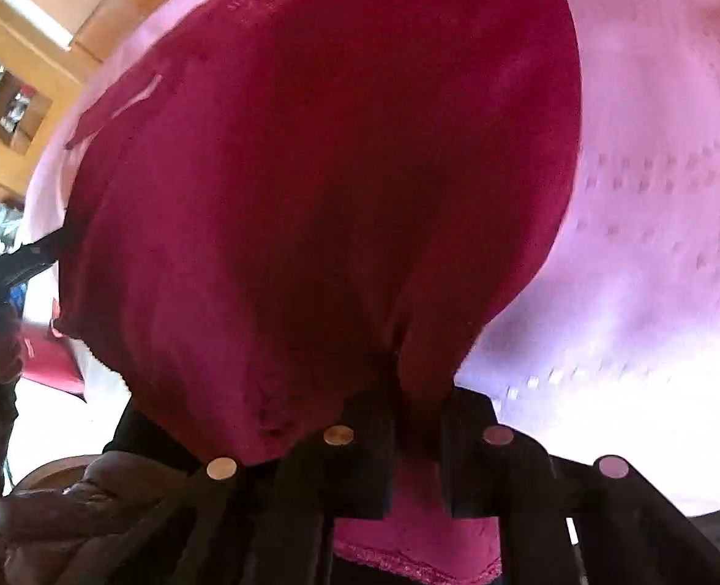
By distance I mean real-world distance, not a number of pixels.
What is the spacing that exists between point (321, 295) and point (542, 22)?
12.0cm

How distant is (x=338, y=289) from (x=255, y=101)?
0.089m

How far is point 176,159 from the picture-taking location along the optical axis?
0.160 meters

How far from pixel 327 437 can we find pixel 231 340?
77 millimetres

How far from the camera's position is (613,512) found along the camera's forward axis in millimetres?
53

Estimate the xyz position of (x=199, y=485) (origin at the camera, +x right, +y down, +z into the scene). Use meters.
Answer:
(-0.036, 0.042, 0.071)

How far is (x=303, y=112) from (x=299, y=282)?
6.4cm

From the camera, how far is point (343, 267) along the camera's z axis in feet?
0.415

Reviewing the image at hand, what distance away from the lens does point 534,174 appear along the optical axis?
0.093 m

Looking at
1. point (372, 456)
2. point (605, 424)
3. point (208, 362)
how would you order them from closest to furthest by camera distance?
point (372, 456)
point (605, 424)
point (208, 362)

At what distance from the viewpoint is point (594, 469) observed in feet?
0.211

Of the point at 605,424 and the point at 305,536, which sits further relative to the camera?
the point at 605,424

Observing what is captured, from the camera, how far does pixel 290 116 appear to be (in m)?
0.136

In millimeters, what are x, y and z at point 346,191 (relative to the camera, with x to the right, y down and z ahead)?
(-5, -34, 125)

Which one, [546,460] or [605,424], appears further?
[605,424]

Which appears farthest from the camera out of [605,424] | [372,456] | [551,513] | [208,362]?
[208,362]

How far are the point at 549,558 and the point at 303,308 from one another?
0.357 feet

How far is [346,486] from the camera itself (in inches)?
2.87

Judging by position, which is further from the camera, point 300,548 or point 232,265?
point 232,265

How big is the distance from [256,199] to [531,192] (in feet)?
0.328

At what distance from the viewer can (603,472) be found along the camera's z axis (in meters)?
0.062

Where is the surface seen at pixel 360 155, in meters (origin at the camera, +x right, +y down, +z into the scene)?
(-0.001, -0.046, 0.122)

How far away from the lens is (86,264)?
0.177 m
